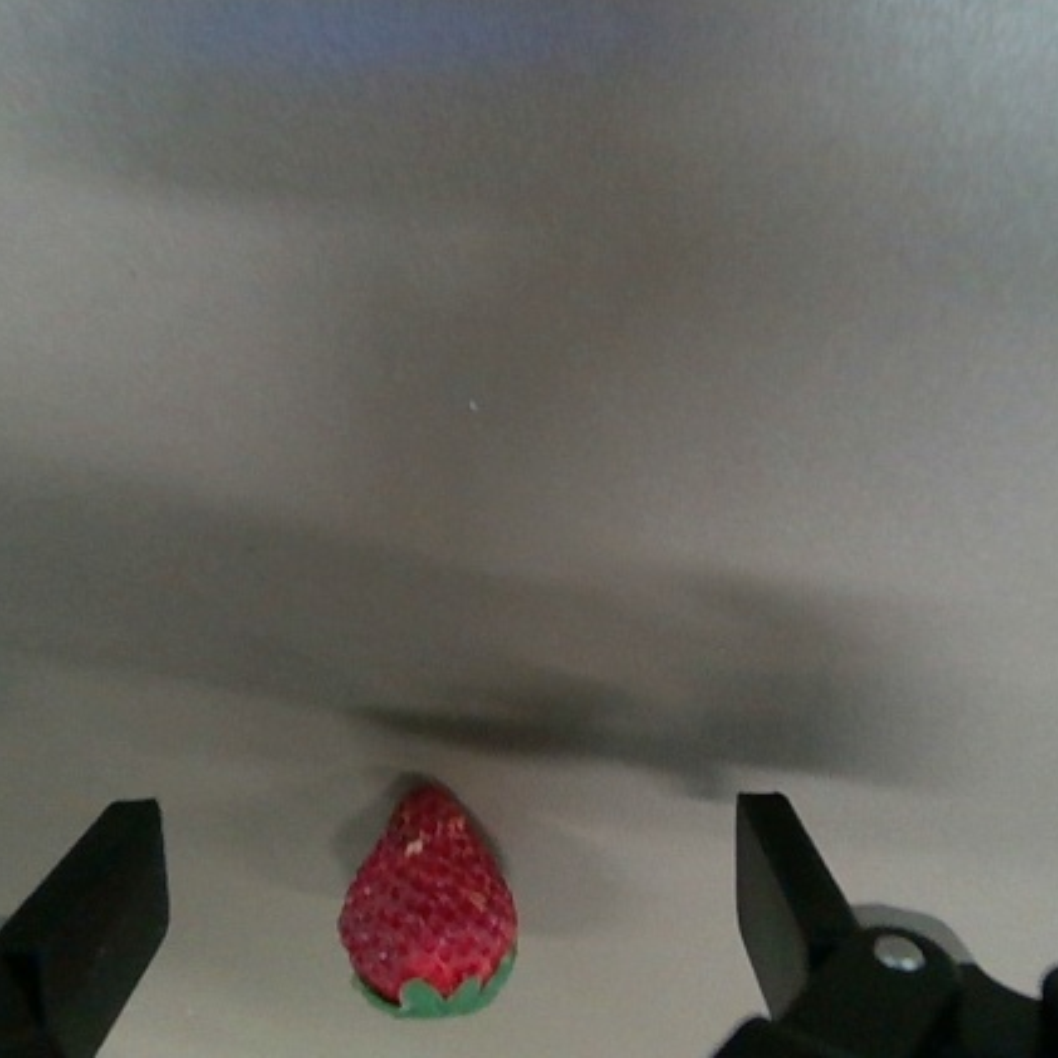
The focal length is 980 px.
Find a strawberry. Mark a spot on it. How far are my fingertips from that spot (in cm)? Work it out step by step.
Where the fingertips would meet: pixel (452, 812), depth ~ 16.4 cm
Strawberry: pixel (428, 908), depth ~ 16.0 cm
Forward = object depth - fingertip depth = 16.0 - 16.4 = -0.4 cm
Right of the fingertips ~ -0.4 cm
Down from the fingertips ~ 1.5 cm
Total distance = sqrt(forward**2 + right**2 + down**2) = sqrt((-0.4)**2 + (-0.4)**2 + 1.5**2) = 1.6 cm
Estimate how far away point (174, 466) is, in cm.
15.3
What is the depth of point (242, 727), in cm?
17.6
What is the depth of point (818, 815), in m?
0.166
